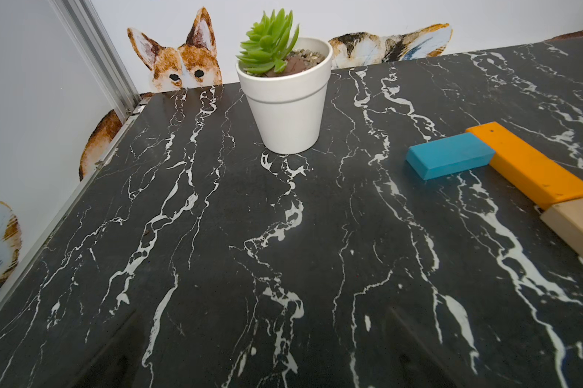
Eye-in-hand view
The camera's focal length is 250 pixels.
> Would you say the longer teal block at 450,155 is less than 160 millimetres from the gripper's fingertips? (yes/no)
No.
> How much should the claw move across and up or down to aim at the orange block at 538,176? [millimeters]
Right by 208 millimetres, then up by 6 millimetres.
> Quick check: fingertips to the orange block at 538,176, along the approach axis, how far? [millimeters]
~106 millimetres.
